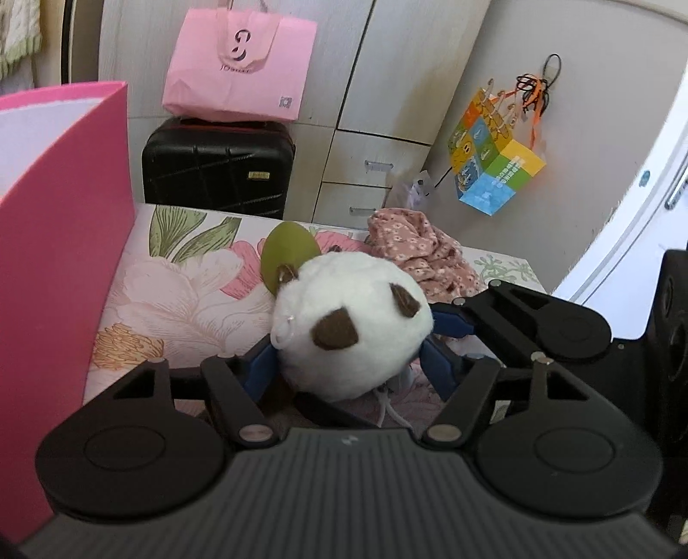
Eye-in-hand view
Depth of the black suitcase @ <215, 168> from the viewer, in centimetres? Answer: Approximately 63 cm
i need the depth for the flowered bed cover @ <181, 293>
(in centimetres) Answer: Approximately 18 cm
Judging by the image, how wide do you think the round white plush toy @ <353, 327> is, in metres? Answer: Approximately 0.07 m
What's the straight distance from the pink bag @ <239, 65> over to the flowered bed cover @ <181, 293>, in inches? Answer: Approximately 24 in
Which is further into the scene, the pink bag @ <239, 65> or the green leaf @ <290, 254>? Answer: The pink bag
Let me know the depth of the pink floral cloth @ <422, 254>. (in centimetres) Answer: Approximately 20 cm
